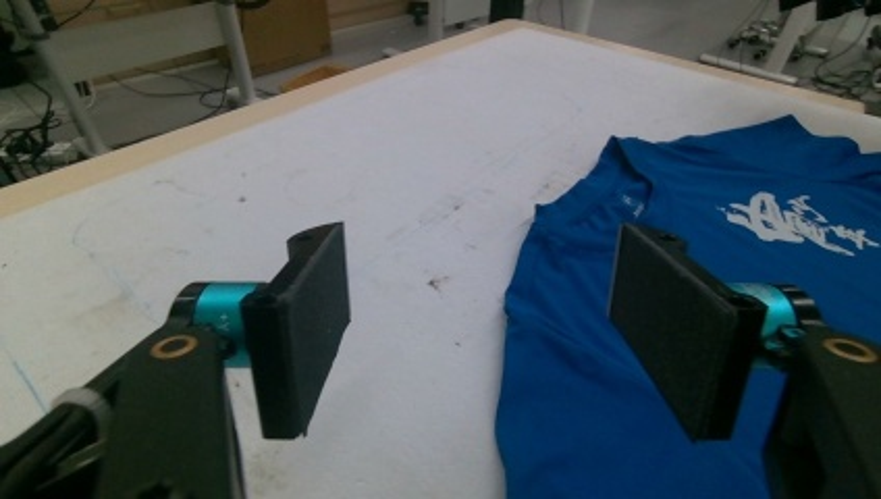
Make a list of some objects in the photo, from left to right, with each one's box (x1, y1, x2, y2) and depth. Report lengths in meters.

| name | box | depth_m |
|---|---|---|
| cardboard box | [239, 0, 330, 75] | 2.180 |
| blue t-shirt | [497, 116, 881, 499] | 0.200 |

